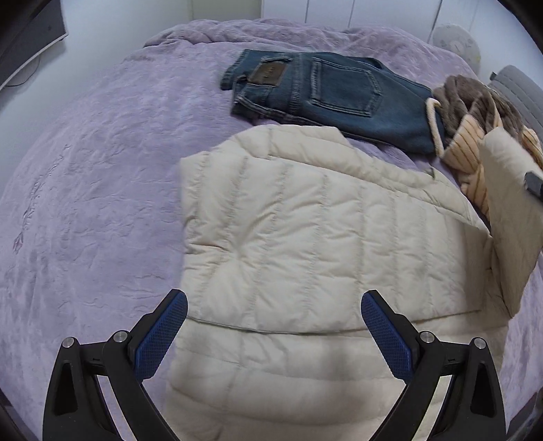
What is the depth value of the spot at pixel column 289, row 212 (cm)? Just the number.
19.0
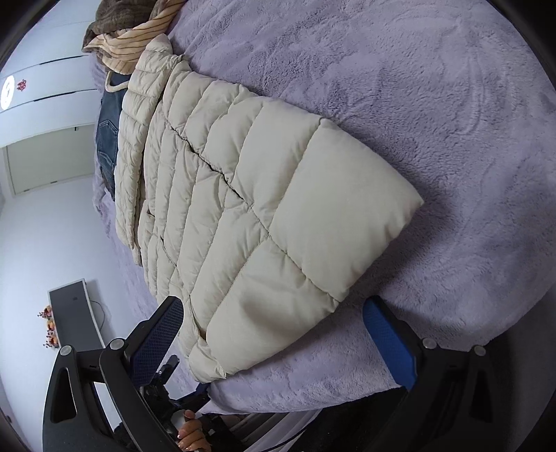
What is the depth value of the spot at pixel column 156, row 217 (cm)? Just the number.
23.8
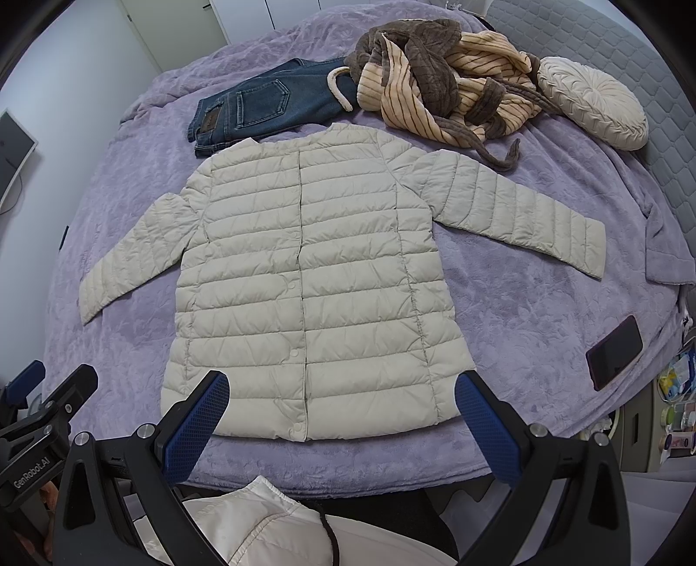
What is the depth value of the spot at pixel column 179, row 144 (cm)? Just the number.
56.4
